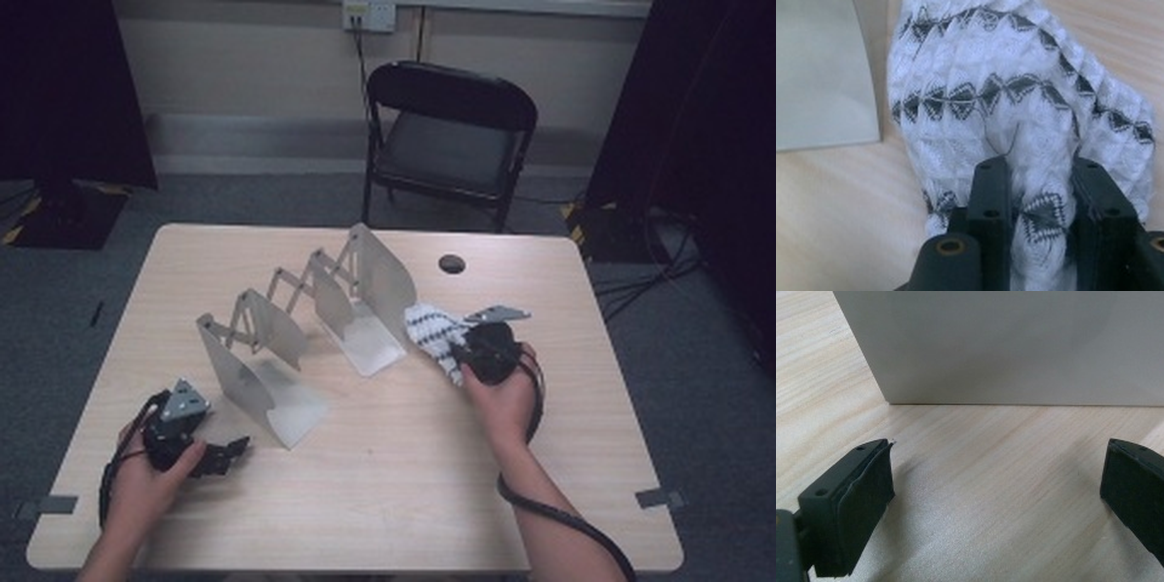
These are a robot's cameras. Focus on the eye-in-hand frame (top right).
Depth-wise, the surface at 875,107 or the white cloth at pixel 1018,90: which comes first?
the white cloth at pixel 1018,90

distance from camera to the surface at 985,219?
7.4 centimetres

What's the depth of the surface at 1000,66 in this frame?
11.9 centimetres

What's the distance to the surface at 850,54 from the camera position?
19.4 centimetres

Depth to the surface at 1030,74, please.
11.4 centimetres

